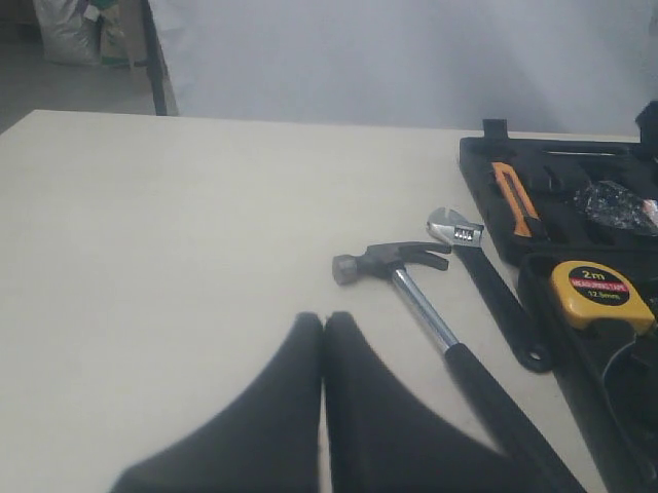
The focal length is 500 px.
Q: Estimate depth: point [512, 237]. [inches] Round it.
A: 16 inches, roughly.
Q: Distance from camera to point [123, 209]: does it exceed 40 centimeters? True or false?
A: true
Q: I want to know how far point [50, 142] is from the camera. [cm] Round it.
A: It's about 59 centimeters away.
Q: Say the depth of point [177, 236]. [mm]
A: Estimated at 446 millimeters.
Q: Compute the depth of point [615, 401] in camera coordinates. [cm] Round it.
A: It's about 28 centimeters away.
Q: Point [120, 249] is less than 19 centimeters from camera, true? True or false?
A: false
